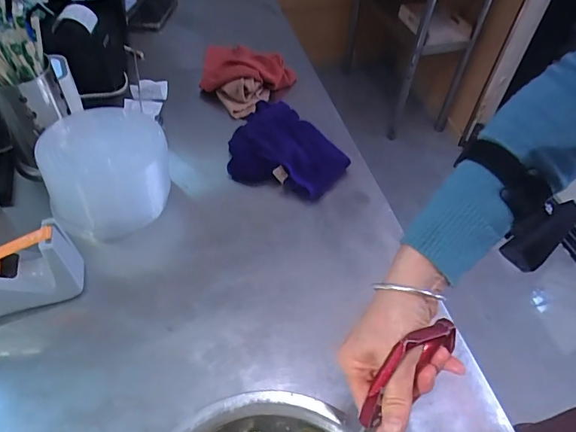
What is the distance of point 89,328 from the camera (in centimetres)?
53.5

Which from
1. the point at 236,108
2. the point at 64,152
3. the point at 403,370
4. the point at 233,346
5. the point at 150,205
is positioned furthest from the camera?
the point at 236,108

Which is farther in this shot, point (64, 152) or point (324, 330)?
point (64, 152)

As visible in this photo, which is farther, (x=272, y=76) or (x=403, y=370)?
(x=272, y=76)

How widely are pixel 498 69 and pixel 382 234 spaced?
146.6cm

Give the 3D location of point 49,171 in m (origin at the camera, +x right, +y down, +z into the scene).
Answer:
(-0.329, -0.061, 0.599)

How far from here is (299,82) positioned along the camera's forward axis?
35.50 inches

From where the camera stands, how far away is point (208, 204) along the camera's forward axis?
0.671 m

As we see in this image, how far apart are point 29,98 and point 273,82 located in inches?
17.08

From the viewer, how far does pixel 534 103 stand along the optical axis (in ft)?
1.154

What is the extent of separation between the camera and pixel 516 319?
1402mm

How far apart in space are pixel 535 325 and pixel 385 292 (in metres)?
1.306

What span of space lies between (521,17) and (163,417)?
1732 mm

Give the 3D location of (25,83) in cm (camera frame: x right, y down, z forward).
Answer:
(-36.3, -18.3, 59.9)

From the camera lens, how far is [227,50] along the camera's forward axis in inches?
33.75

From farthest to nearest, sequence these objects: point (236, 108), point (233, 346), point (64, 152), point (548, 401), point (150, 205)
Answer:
point (548, 401)
point (236, 108)
point (150, 205)
point (64, 152)
point (233, 346)

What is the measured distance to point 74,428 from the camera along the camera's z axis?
1.515 feet

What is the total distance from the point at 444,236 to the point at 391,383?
12.7 cm

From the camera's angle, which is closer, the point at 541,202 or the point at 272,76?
the point at 541,202

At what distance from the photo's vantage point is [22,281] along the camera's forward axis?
1.707ft

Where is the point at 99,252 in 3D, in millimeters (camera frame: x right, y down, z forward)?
(-268, 52, 618)

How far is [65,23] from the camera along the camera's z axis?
2.529 ft

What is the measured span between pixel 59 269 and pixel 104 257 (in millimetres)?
92
